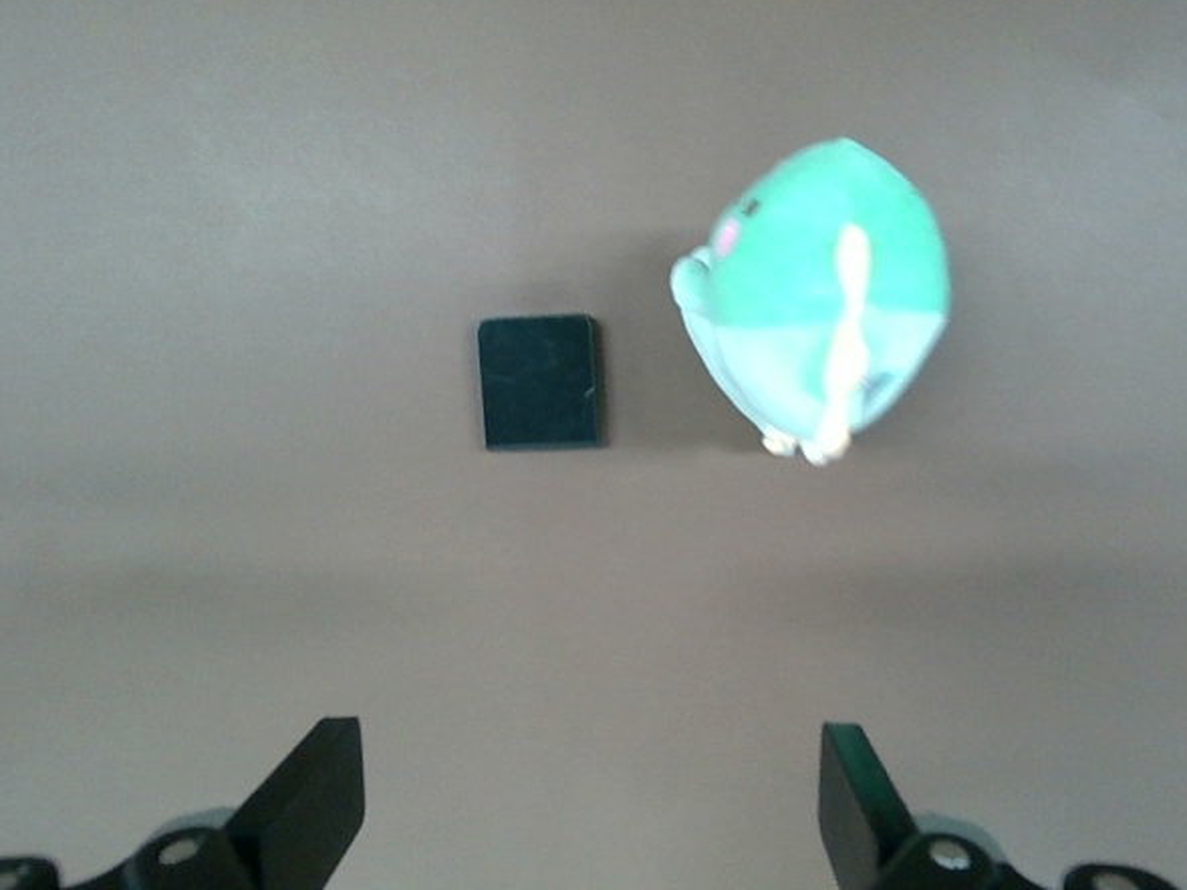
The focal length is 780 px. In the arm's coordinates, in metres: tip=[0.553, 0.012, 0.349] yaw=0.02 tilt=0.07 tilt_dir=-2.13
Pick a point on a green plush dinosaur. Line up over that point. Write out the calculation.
Green plush dinosaur: pixel (827, 294)
Going straight down, the gripper lands at: (647, 458)
Error right in the picture ≈ 0.077 m
Error up in the picture ≈ 0.096 m
Picture right, in the arm's axes = (cos(yaw), sin(yaw)) = (cos(0.02), sin(0.02)) = (1.000, 0.020)
Picture up, in the arm's axes = (-sin(yaw), cos(yaw)) = (-0.020, 1.000)
Move = error right × picture right + error up × picture up = 0.077 × (1.000, 0.020) + 0.096 × (-0.020, 1.000) = (0.075, 0.098) m
New position = tip + move = (0.553, 0.012) + (0.075, 0.098) = (0.628, 0.110) m
Distance to move = √(0.075² + 0.098²) = 0.123 m
Lined up before moving (within 0.02 m)? 0.123 ≥ 0.02, so no
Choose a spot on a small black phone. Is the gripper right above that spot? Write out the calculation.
Small black phone: pixel (539, 379)
Going straight down, the gripper lands at: (647, 458)
Error right in the picture ≈ -0.066 m
Error up in the picture ≈ 0.052 m
Picture right, in the arm's axes = (cos(yaw), sin(yaw)) = (cos(0.02), sin(0.02)) = (1.000, 0.020)
Picture up, in the arm's axes = (-sin(yaw), cos(yaw)) = (-0.020, 1.000)
Move = error right × picture right + error up × picture up = -0.066 × (1.000, 0.020) + 0.052 × (-0.020, 1.000) = (-0.067, 0.051) m
New position = tip + move = (0.553, 0.012) + (-0.067, 0.051) = (0.486, 0.063) m
Distance to move = √((-0.067)² + 0.051²) = 0.084 m
Lined up (within 0.02 m)? 0.084 ≥ 0.02, so no
